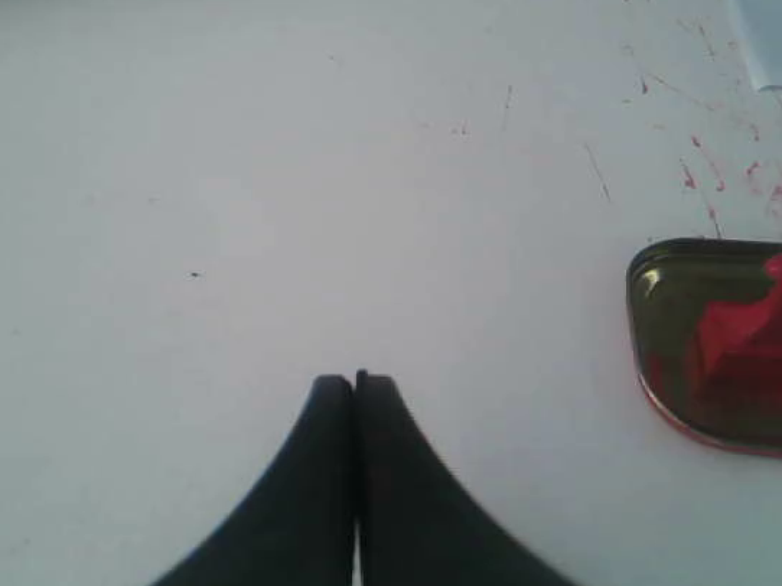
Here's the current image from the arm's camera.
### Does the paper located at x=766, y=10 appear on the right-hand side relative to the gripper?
Yes

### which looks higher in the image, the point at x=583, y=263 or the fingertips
The point at x=583, y=263

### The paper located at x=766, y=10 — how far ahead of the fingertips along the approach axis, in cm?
29.9

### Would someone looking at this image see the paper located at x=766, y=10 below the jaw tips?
No

